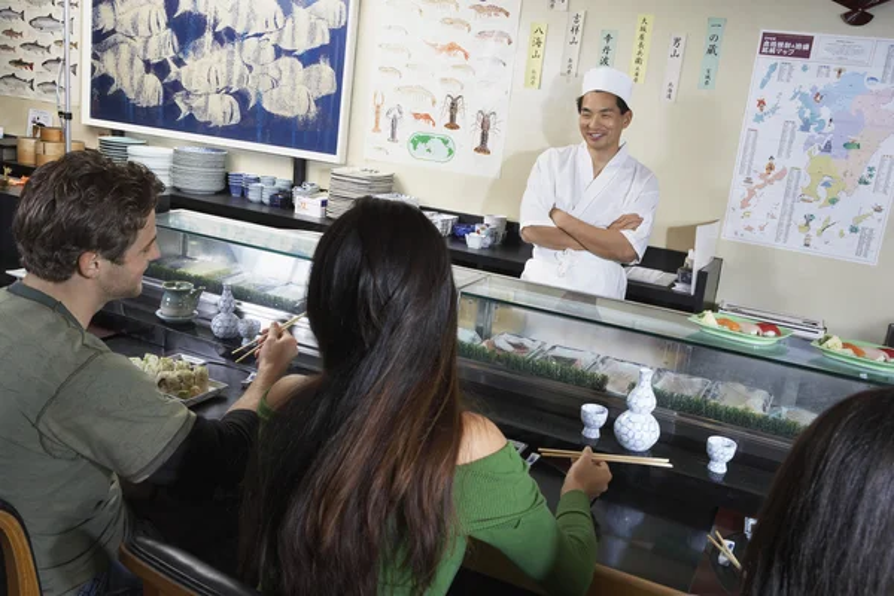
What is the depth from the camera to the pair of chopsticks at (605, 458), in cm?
178.9
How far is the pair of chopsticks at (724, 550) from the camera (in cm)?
157.2
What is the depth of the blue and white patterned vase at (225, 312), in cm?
232.8
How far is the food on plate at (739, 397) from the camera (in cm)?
185.9
